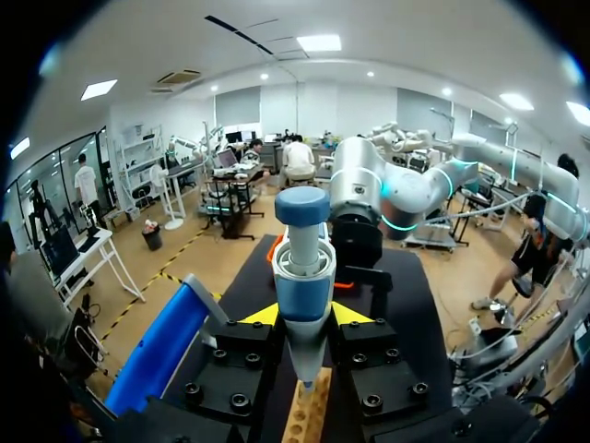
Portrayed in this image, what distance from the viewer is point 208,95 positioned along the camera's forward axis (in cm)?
437.8

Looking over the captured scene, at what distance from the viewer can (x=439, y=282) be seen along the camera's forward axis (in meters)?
1.546

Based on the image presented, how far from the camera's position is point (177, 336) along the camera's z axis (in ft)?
0.700

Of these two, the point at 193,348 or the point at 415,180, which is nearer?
the point at 415,180

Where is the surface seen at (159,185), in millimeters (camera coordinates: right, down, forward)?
(-2079, -657, 2172)

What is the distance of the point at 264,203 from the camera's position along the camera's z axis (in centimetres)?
311.1

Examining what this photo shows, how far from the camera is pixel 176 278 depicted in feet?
5.304

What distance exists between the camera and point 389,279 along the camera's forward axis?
0.851 feet

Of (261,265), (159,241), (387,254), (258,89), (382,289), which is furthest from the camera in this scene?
(258,89)

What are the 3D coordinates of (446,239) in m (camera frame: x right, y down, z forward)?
(1.779, 0.105, 1.993)

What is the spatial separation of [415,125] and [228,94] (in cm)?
543.7

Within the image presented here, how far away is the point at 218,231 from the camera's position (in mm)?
2381

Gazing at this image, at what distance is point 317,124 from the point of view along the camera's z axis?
14.923 ft

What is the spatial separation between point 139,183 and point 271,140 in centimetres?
347.5

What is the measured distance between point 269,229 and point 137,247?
196.5 cm

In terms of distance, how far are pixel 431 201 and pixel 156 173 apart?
302.4 centimetres

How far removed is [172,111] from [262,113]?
2.540 metres

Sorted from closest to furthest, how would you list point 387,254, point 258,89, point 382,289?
point 382,289, point 387,254, point 258,89

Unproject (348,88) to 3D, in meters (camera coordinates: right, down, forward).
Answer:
(1.091, -3.613, 3.903)

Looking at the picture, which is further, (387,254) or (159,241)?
(159,241)

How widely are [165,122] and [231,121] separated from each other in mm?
2151

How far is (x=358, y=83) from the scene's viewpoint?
12.410ft
